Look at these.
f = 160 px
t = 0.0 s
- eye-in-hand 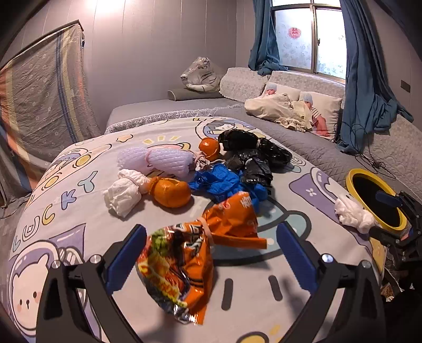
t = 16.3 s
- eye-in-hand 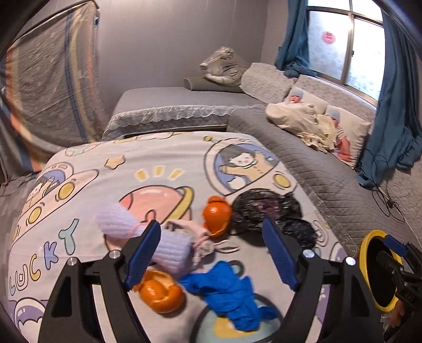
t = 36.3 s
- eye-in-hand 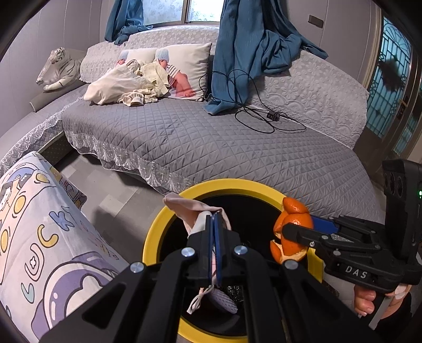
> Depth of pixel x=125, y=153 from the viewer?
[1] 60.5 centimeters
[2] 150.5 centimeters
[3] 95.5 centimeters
1
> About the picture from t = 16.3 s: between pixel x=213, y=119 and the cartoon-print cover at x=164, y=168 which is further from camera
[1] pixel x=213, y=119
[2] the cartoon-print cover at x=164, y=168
1
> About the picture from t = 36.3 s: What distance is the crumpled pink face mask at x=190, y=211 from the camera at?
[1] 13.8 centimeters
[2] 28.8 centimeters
1
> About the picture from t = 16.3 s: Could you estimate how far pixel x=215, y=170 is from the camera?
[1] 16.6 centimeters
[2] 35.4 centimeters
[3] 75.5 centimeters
2
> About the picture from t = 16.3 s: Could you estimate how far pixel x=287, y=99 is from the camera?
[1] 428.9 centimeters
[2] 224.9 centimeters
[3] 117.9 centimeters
3
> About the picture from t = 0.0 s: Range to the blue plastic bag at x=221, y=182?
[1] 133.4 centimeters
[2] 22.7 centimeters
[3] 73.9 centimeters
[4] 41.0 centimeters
2
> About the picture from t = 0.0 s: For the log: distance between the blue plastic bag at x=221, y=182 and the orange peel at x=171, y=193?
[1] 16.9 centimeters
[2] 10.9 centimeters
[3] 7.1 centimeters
3
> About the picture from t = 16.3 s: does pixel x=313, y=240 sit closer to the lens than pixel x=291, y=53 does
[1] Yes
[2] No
1
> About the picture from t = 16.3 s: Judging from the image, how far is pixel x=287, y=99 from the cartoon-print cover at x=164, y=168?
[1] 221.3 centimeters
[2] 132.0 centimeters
2
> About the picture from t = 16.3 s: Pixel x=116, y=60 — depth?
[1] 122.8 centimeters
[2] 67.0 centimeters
1
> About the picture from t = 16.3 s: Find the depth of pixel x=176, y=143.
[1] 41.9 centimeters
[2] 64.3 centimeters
1
